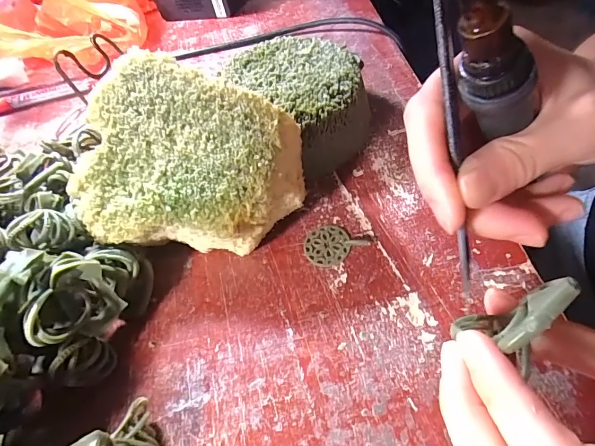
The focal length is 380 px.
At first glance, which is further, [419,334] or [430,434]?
[419,334]

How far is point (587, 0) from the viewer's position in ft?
5.00

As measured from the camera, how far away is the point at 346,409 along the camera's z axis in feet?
0.56

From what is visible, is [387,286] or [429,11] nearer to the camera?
[387,286]

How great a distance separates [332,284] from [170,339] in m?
0.09

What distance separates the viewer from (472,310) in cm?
18.1

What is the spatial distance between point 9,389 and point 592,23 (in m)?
2.27

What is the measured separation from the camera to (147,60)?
0.634 ft

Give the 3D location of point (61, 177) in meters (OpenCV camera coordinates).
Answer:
(-0.140, -0.028, 0.238)

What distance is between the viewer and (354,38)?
1.074 ft

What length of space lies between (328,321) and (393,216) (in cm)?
7.2

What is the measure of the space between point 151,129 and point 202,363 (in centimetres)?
11.8

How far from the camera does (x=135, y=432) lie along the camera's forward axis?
0.541ft

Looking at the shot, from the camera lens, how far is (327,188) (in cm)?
23.9

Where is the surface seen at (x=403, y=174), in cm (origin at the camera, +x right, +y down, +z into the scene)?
(6.9, -3.2, 23.4)

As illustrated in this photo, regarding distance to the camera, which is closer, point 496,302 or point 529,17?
point 496,302

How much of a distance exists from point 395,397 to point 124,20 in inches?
14.63

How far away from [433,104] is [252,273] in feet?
0.45

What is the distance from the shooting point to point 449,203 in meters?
0.12

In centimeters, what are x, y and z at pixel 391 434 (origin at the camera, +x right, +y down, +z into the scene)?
(4.0, 8.8, 16.1)

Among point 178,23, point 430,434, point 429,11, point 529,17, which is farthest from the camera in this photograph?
point 529,17

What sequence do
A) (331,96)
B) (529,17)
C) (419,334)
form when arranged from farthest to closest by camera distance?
1. (529,17)
2. (331,96)
3. (419,334)

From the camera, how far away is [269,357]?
189mm
